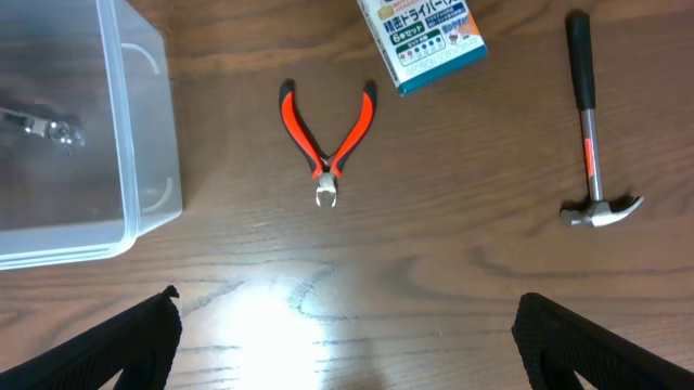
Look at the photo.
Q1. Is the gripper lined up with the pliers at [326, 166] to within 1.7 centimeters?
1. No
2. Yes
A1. 1

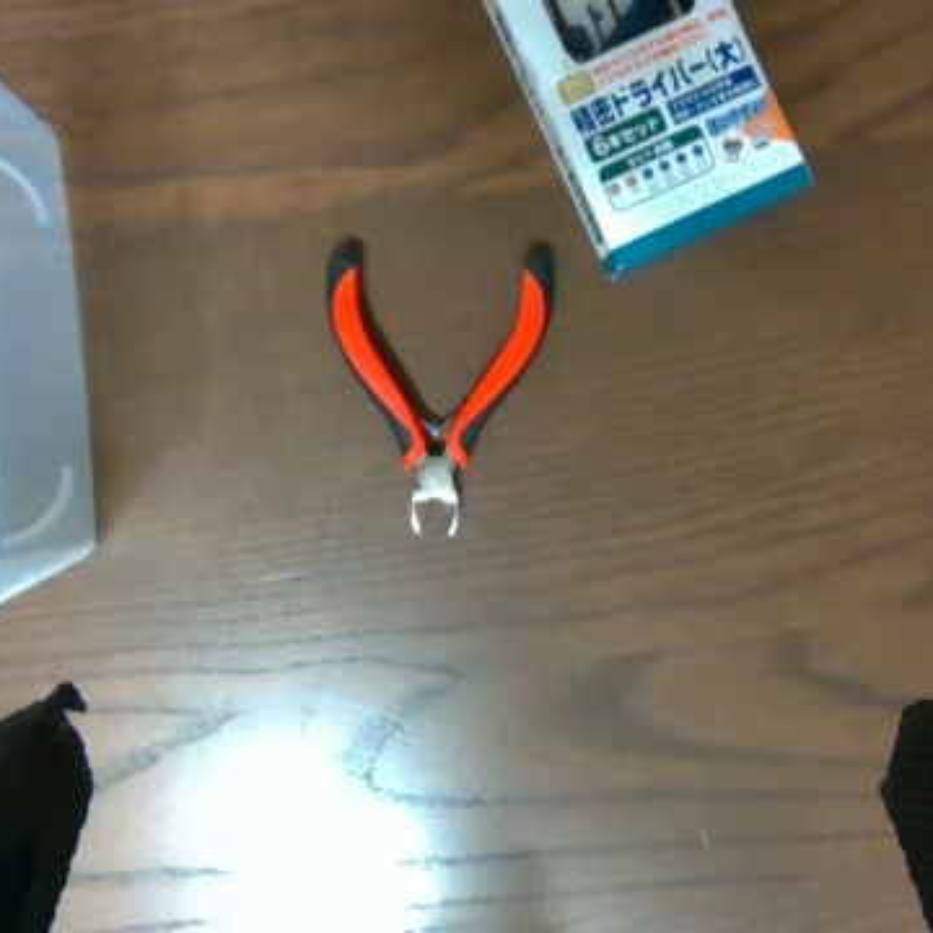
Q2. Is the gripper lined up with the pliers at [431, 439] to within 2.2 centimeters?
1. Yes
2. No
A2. 2

